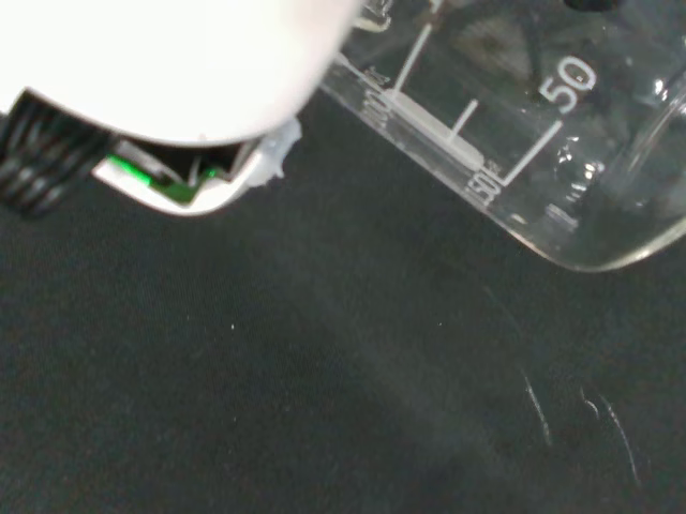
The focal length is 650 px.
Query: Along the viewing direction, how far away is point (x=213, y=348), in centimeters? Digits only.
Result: 21.2
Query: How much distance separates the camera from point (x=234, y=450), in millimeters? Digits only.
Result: 208
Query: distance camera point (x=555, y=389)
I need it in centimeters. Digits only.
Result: 24.1
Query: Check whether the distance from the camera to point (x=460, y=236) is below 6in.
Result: No.
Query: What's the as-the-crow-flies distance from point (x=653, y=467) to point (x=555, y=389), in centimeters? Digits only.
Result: 4.8
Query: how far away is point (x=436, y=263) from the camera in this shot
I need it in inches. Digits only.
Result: 9.3
